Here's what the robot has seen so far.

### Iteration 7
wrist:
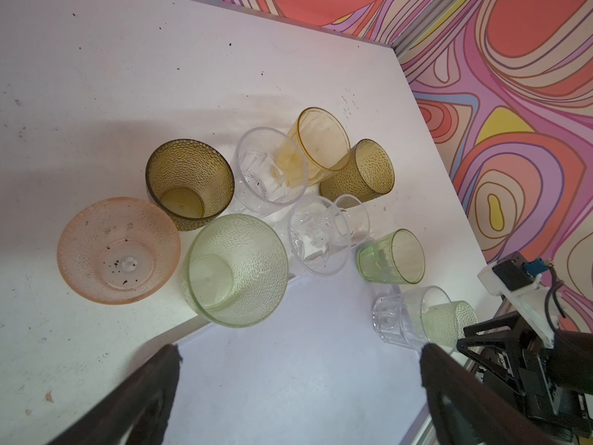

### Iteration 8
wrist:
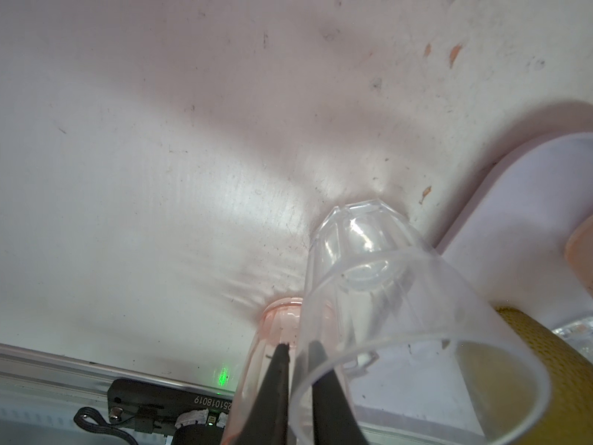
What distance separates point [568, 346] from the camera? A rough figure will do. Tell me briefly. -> It's roughly 6in from the lens.
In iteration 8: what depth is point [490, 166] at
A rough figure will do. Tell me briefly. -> Somewhere near 5in.
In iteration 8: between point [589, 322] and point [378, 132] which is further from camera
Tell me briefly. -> That would be point [589, 322].
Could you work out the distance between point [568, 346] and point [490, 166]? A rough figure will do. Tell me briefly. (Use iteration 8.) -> roughly 4in
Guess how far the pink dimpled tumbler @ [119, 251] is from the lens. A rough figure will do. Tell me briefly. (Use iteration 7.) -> 9in or so.
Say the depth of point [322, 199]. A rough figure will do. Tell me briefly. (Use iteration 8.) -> Roughly 6in from the viewpoint.
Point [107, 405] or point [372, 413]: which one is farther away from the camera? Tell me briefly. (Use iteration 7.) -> That's point [372, 413].
